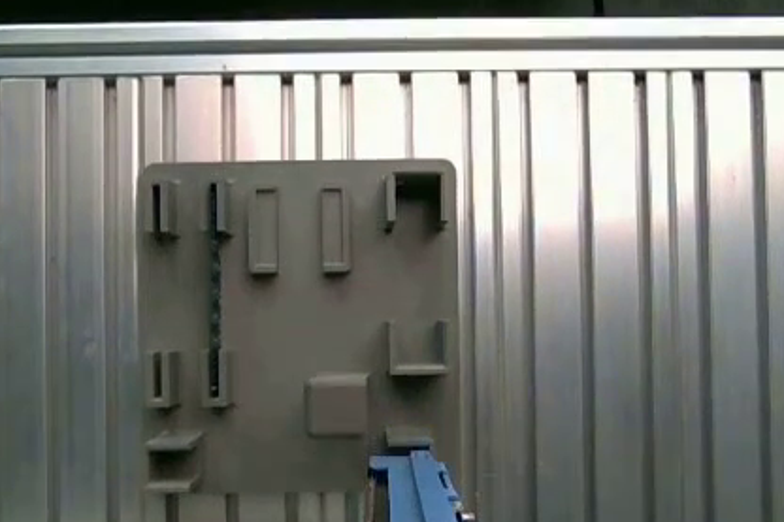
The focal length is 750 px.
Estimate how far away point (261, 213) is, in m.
0.479
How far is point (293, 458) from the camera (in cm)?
48.7
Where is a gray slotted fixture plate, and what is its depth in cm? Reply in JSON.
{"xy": [336, 249], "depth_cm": 47.9}
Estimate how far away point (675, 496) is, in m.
0.495
